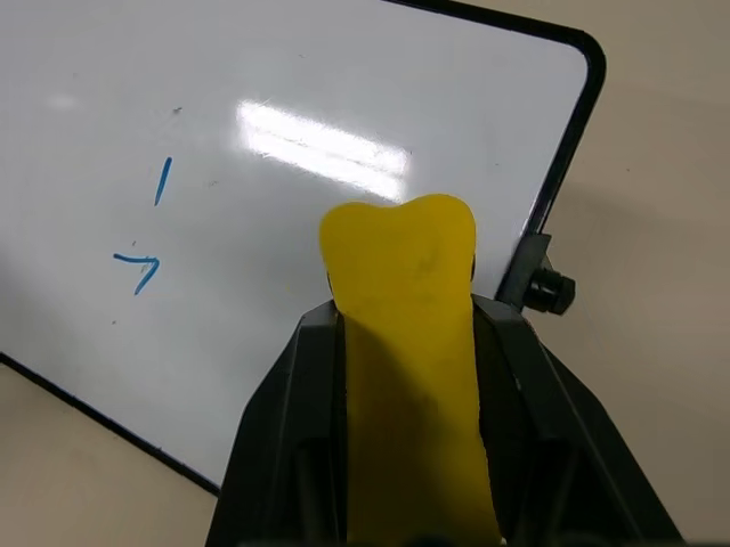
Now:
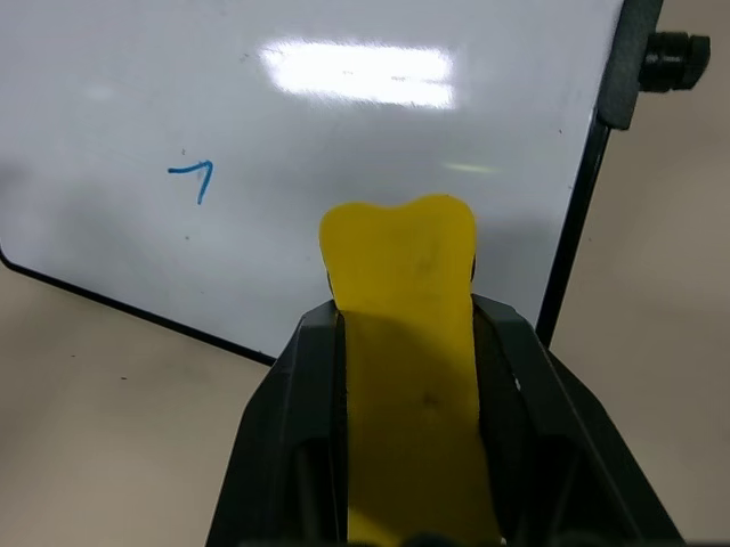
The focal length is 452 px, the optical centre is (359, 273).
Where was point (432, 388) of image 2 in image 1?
moved
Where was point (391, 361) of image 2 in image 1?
moved
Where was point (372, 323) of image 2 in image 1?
moved
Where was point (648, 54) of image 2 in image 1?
moved
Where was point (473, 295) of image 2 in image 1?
on the gripper
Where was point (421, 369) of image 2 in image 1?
moved
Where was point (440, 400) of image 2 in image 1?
moved
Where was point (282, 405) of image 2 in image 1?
on the gripper
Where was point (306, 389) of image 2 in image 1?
on the gripper
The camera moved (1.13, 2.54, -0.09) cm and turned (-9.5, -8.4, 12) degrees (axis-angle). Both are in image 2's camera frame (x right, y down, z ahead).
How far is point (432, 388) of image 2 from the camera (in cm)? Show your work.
Same point in image 1: it moved, so can't triangulate
Depth by eye ≈ 8.1 cm
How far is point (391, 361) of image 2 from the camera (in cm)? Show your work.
Same point in image 1: it moved, so can't triangulate
Depth by eye ≈ 8.3 cm
